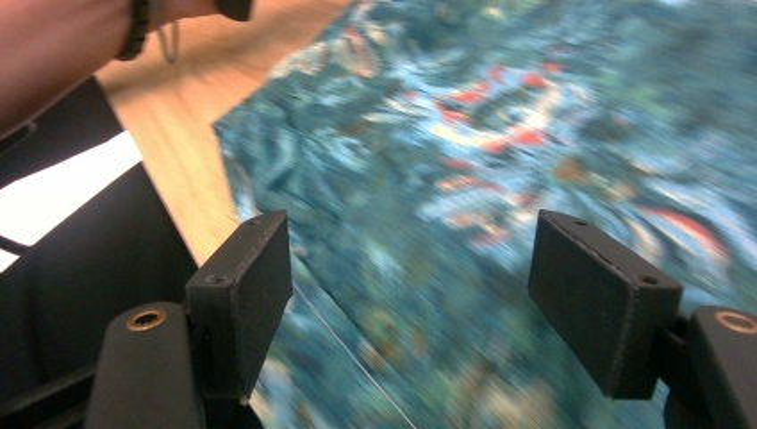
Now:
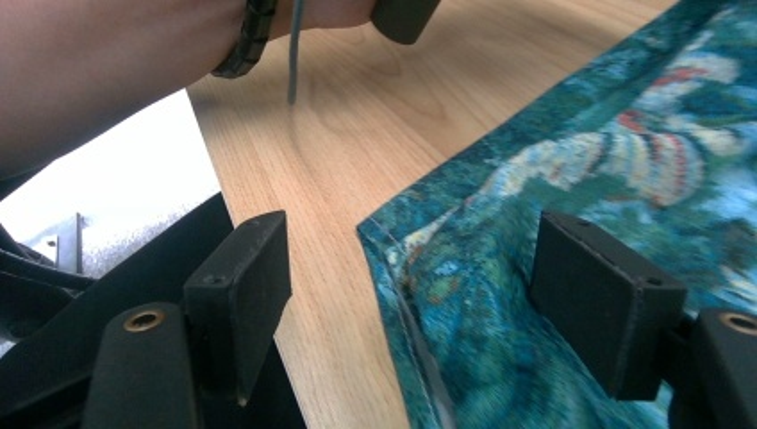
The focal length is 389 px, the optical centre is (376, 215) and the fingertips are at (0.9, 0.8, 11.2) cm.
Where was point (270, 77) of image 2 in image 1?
[160, 64]
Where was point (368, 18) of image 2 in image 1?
[216, 9]
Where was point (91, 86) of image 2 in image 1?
[30, 66]
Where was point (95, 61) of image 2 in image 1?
[31, 48]
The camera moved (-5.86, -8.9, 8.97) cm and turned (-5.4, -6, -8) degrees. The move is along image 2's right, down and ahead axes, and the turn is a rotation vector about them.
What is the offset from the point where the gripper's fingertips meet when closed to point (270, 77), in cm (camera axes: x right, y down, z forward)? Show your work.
In image 1: (160, 64)
Lens distortion: small
With the camera's turn undone = (160, 64) rotated by (5.4, 6, 8) degrees = (227, 3)
Disparity in y = 3 - 77 = -74 px
Pixels from centre = 3 - 215 = -212 px
Depth = (focal length · move down - pixels from centre · move ahead) / disparity = (389 · (-8.9) - (-212) · 8.97) / (-74) = (-3462.1 - (-1901.64)) / (-74) = -1560.46 / (-74) = 21.1 cm
Right of the camera = (x - centre x) · depth / focal length = (270 - 376) · 21.1 / 389 = -5.7 cm
Down from the camera = (y - centre y) · depth / focal length = (77 - 215) · 21.1 / 389 = -7.5 cm
From the fingertips = (right, down, depth) - fingertips = (-5.7, -7.5, 21.1) - (0.9, 0.8, 11.2) = (-6.6, -8.3, 9.9) cm
Would the fingertips close on that exact spot? no
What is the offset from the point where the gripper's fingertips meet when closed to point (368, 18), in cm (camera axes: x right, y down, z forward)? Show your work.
In image 1: (216, 9)
Lens distortion: small
With the camera's turn undone = (216, 9) rotated by (5.4, 6, 8) degrees = (287, -51)
Disparity in x = 287 - 368 = -81 px
Pixels from centre = 287 - 376 = -89 px
Depth = (focal length · move right - pixels from centre · move ahead) / disparity = (389 · (-5.86) - (-89) · 8.97) / (-81) = (-2279.54 - (-798.33)) / (-81) = -1481.21 / (-81) = 18.3 cm
Right of the camera = (x - centre x) · depth / focal length = (368 - 376) · 18.3 / 389 = -0.4 cm
Down from the camera = (y - centre y) · depth / focal length = (18 - 215) · 18.3 / 389 = -9.3 cm
From the fingertips = (right, down, depth) - fingertips = (-0.4, -9.3, 18.3) - (0.9, 0.8, 11.2) = (-1.3, -10.1, 7.1) cm
Would the fingertips close on that exact spot? no
